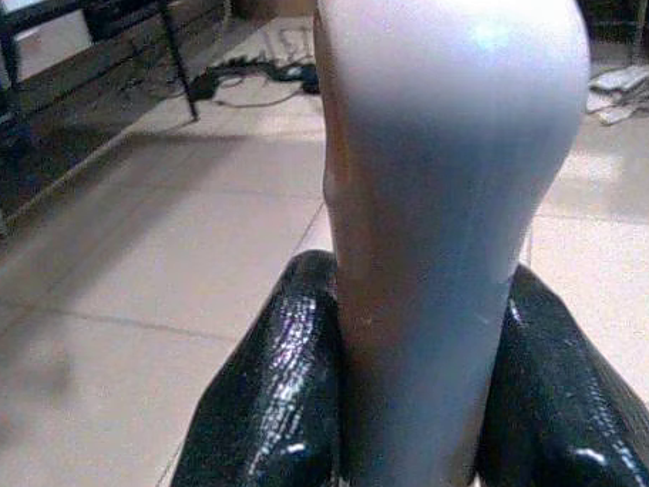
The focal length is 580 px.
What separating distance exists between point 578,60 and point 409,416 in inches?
1.72

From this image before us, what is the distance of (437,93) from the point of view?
2.20 inches

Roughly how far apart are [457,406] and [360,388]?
0.011 m

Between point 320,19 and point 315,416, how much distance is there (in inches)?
1.67

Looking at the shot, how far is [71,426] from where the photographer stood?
0.939 metres

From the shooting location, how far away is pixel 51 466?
0.894 metres

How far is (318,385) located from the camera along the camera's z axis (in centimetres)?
6.1

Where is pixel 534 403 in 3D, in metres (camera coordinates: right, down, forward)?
(0.022, 0.017, 0.060)

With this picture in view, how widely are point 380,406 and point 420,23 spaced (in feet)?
0.140

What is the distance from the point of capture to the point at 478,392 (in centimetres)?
6.8

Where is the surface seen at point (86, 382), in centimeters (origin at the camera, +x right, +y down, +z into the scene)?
(-40.0, 23.3, 100.3)

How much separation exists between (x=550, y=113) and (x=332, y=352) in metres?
0.034

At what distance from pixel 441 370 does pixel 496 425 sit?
11mm

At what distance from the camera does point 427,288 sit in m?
0.058

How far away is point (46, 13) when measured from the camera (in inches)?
30.56

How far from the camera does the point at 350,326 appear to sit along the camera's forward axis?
67mm

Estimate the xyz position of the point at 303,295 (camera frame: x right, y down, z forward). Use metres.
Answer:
(-0.002, 0.006, 0.069)

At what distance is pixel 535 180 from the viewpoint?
0.057 metres
